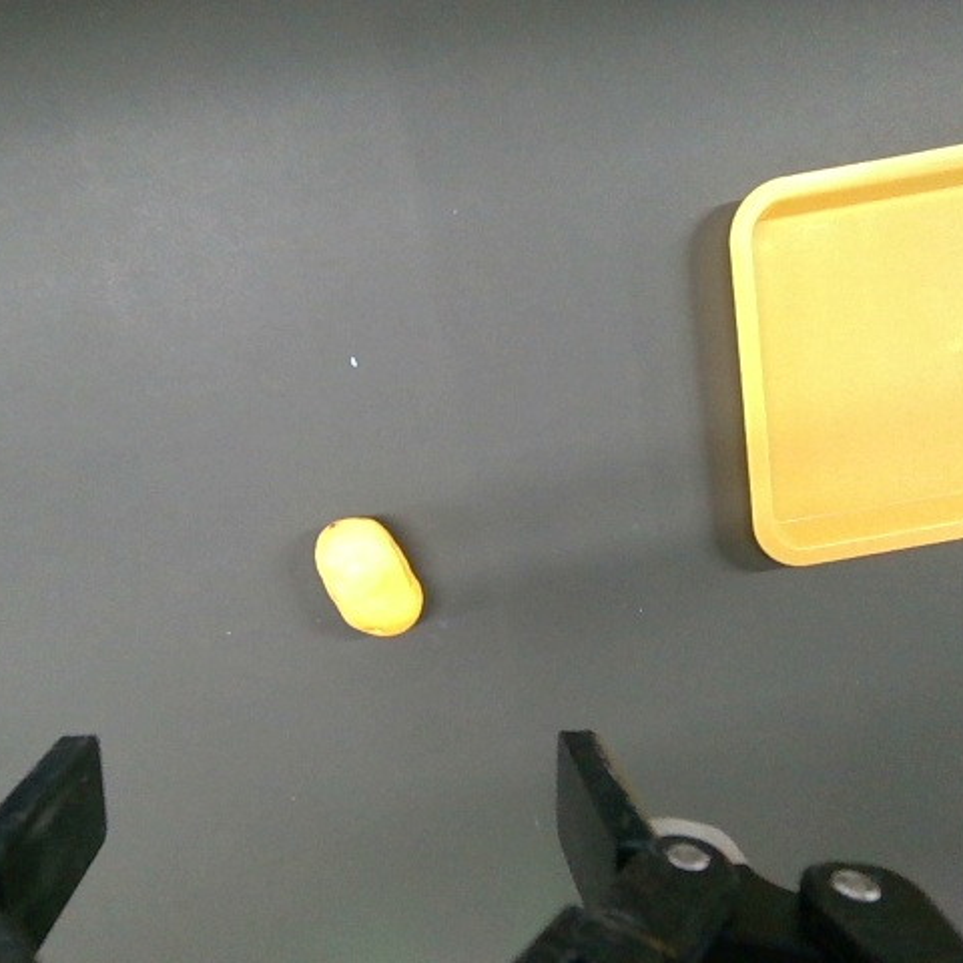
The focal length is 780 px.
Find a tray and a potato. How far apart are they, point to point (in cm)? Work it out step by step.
Tray: at (887, 362), depth ≈ 53.6 cm
Potato: at (370, 574), depth ≈ 52.1 cm
Offset in the image plane ≈ 38.8 cm
Depth offset = 53.6 - 52.1 = 1.5 cm
Total distance = √(offset in the image plane² + depth offset²) = √(38.8² + 1.5²) = 38.8 cm
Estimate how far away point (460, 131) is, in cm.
50.8
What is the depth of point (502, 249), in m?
0.523
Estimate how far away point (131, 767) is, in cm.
59.5
